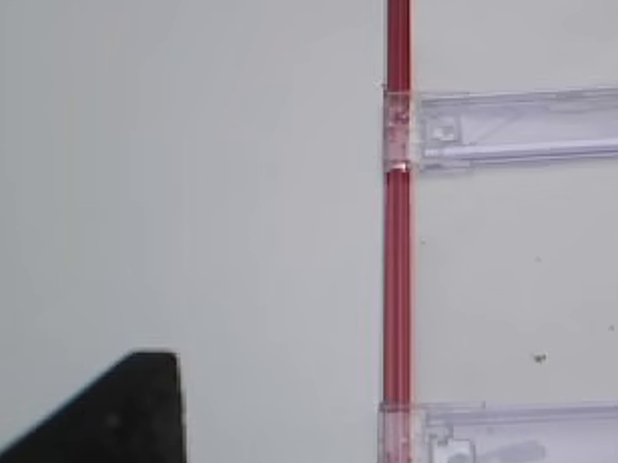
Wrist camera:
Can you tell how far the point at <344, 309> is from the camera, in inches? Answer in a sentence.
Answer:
The distance from the camera to the point at <344, 309> is 14.6 in.
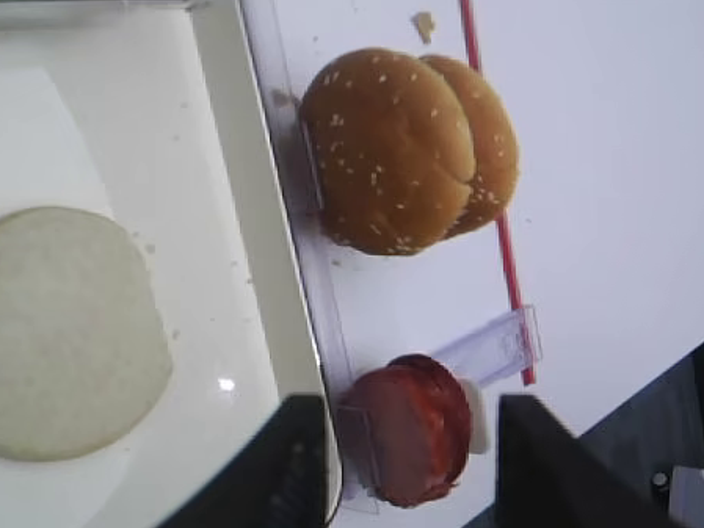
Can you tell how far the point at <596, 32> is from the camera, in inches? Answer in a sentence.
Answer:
The distance from the camera to the point at <596, 32> is 21.8 in.
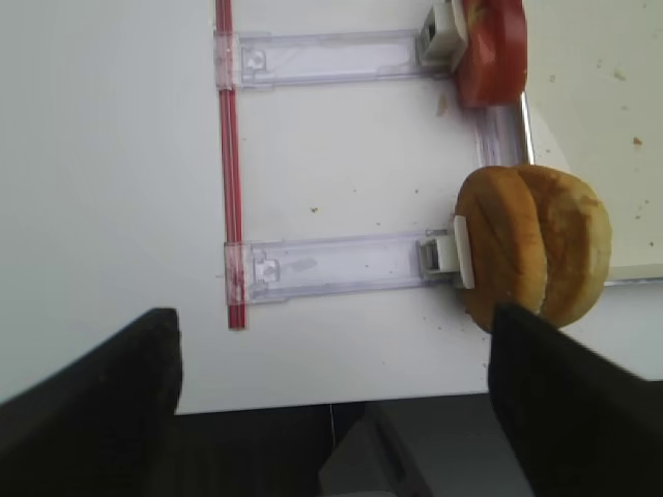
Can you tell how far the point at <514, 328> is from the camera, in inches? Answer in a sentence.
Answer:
The distance from the camera to the point at <514, 328> is 4.1 in.
